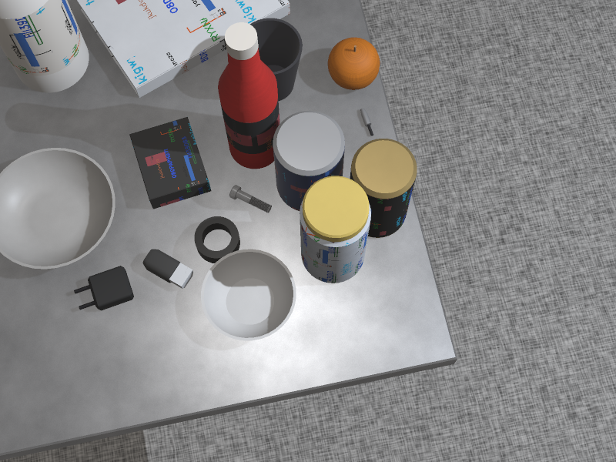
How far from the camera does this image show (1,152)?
1.08 metres

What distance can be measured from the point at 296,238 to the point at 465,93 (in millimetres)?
862

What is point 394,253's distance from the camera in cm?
103.2

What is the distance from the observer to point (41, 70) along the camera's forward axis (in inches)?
41.57

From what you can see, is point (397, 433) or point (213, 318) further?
point (397, 433)

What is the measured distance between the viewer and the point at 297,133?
96.2 centimetres

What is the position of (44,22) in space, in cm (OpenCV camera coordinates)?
(-27.7, -21.9, 98.4)

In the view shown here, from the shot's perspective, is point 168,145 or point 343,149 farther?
point 168,145

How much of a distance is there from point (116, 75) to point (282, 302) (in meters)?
0.35

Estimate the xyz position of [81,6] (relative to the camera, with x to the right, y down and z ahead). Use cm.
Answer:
(-27.1, -26.8, 111.9)

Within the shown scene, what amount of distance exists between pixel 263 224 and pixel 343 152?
14.2 centimetres

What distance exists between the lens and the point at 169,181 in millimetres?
1032

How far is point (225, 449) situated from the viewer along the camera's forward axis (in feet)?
5.13

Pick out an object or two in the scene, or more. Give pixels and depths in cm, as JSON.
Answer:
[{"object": "bolt", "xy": [249, 199], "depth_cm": 104.2}]

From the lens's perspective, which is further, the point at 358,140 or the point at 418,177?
the point at 418,177

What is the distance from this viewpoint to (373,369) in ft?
3.24

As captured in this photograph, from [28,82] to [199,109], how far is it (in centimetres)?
20.1

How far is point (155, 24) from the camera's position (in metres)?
1.11
